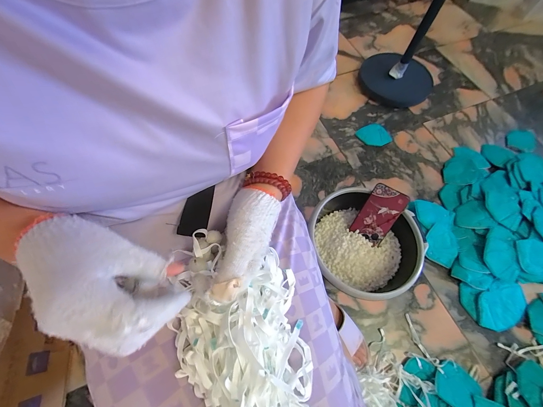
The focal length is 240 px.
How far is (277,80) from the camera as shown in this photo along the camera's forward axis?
0.207 m

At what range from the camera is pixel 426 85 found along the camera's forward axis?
1049 millimetres

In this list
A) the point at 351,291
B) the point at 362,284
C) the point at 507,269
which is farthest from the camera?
the point at 507,269

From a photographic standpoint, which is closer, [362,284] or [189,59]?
[189,59]

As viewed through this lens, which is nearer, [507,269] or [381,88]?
[507,269]

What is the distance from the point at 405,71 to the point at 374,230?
0.883 m

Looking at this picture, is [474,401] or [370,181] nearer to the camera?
[474,401]

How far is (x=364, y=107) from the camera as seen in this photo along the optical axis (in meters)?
1.050

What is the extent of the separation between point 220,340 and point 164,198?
16.6 centimetres

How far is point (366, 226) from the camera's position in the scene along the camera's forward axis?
0.573 meters

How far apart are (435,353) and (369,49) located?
1346 mm

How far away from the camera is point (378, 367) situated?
623 millimetres

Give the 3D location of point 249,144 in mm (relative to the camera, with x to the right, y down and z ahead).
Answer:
(-21, -57, 232)

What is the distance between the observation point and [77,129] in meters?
0.162

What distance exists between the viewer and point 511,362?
0.640 meters

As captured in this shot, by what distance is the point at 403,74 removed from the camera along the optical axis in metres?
1.047

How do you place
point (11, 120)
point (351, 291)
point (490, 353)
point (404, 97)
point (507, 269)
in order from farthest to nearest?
point (404, 97)
point (507, 269)
point (490, 353)
point (351, 291)
point (11, 120)

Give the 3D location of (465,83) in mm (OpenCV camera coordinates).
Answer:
(928, -573, 1128)

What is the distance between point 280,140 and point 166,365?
0.299 metres

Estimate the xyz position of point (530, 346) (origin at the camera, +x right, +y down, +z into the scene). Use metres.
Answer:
(0.719, 0.396, 0.655)

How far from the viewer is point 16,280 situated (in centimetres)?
38.9

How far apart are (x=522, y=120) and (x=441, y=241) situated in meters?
0.724

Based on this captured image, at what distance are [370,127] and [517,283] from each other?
2.323 ft
